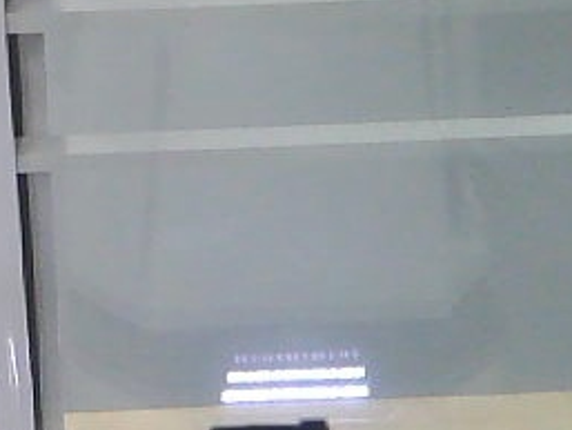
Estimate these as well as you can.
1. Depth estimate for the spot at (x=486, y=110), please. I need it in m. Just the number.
0.464
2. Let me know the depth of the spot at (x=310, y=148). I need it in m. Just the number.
0.465
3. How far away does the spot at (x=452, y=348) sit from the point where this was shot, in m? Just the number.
0.567
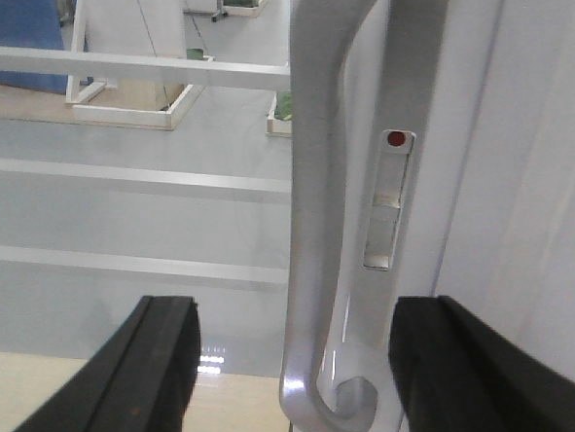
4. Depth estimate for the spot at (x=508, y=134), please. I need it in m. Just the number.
0.229
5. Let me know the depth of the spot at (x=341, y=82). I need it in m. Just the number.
0.188
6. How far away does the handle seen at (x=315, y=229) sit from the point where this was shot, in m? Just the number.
0.219
